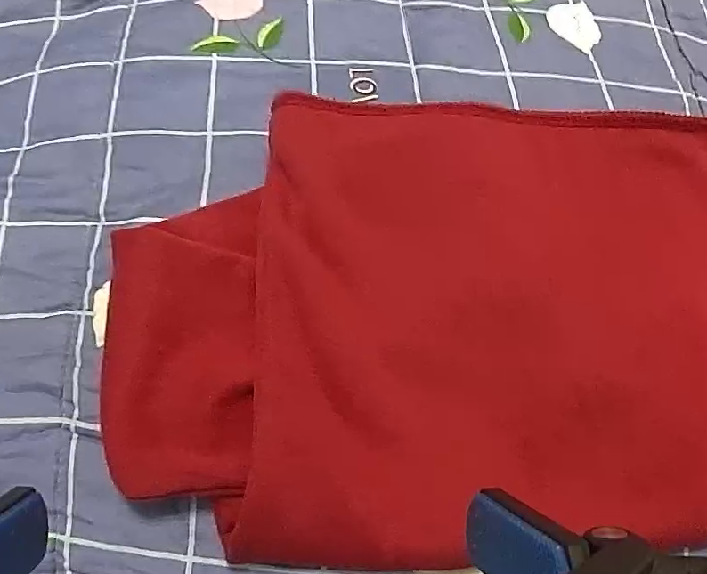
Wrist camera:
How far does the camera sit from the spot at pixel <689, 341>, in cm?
about 35.6 centimetres
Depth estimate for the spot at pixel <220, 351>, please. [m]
about 0.333 metres
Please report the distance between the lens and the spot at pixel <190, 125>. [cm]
about 42.7 centimetres
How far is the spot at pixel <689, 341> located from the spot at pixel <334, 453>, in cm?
about 22.0 centimetres
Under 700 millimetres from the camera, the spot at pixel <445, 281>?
yes
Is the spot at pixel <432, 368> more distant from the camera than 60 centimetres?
no
